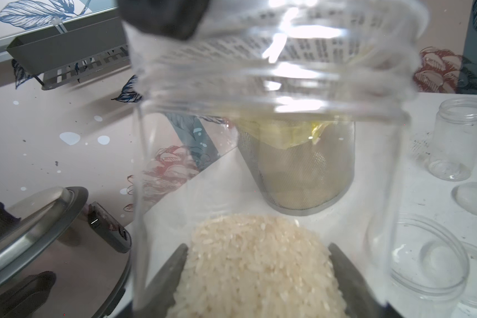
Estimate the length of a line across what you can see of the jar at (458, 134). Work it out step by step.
Real size ≈ 13.0 cm
Edge pixels: (449, 180), (467, 97)
Size in pixels = √((467 − 449)² + (180 − 97)²) = 85 px
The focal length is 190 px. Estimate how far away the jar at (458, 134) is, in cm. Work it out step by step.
Depth = focal length × real size / size in pixels = 190 × 13.0 / 85 = 29.1 cm
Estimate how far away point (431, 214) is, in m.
0.286
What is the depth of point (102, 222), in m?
0.331
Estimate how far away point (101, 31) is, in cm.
30.5
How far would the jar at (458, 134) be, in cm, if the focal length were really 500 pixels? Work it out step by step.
Depth = focal length × real size / size in pixels = 500 × 13.0 / 85 = 76.5 cm
